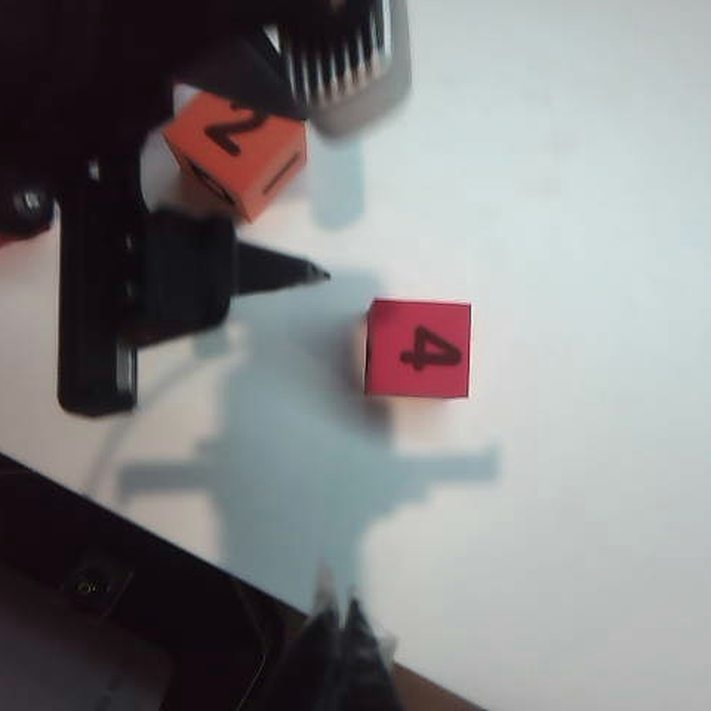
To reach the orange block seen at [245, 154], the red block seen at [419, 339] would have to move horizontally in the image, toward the left.
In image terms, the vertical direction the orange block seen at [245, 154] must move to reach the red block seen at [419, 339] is down.
